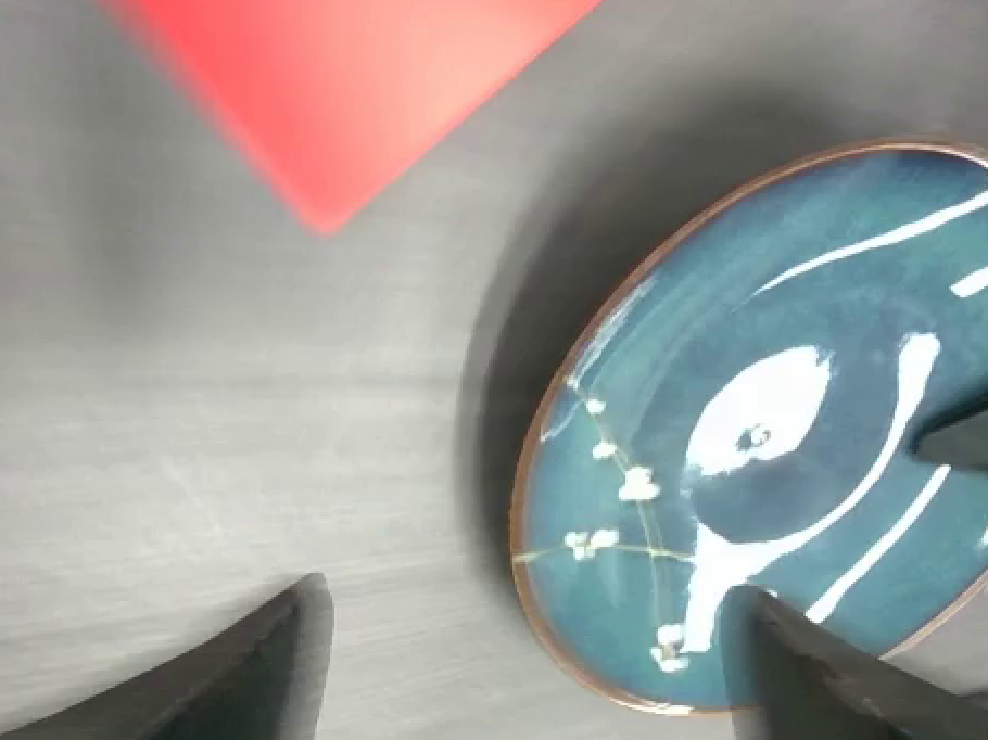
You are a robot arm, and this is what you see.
Which lateral direction should the end effector move to get clear of the red book at x=339, y=66?
Right
Which sideways direction is toward the dark teal plate at x=730, y=415 for the gripper, left or right?
Right
Would a robot that picked up the red book at x=339, y=66 and carried it to the dark teal plate at x=730, y=415 need to move it farther from the camera or closer to the camera?
Farther
On screen, must the dark teal plate at x=730, y=415 move down or up to reach the red book at x=339, y=66?
Up
